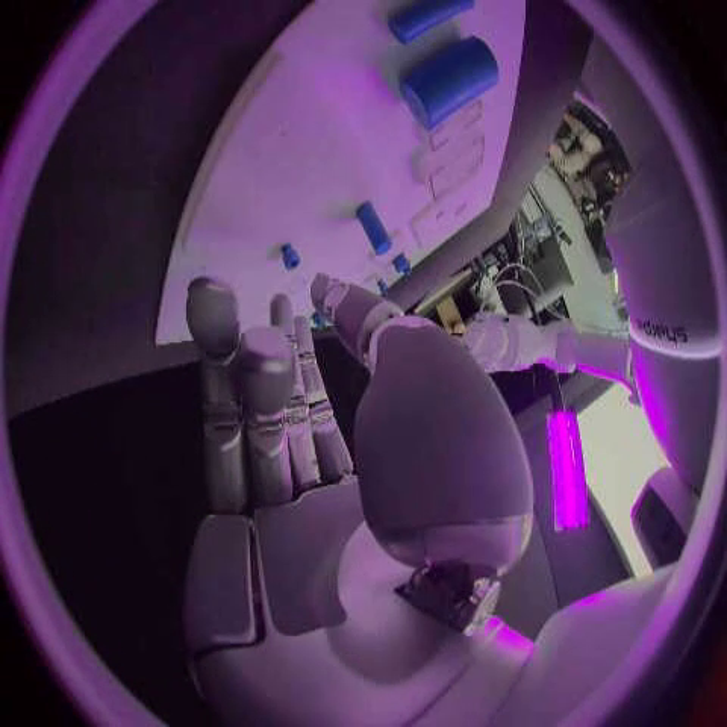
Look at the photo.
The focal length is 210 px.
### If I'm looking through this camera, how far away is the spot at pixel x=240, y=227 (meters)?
Maybe 0.119m.

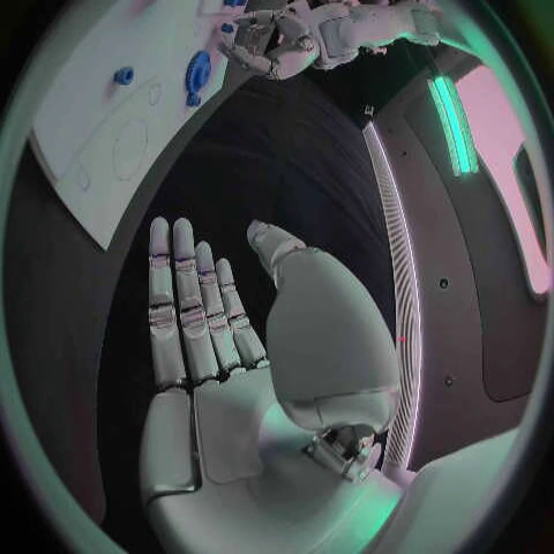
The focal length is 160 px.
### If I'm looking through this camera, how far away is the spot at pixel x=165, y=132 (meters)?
Maybe 0.166m.

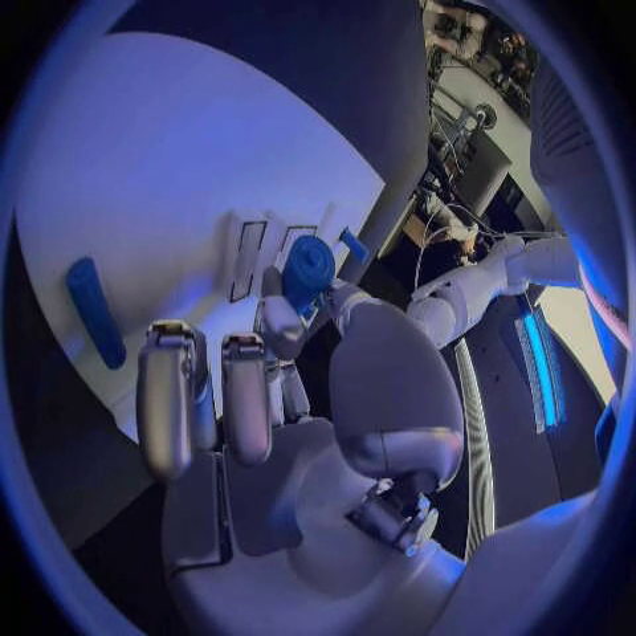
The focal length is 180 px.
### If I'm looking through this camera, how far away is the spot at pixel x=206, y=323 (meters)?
Maybe 0.134m.

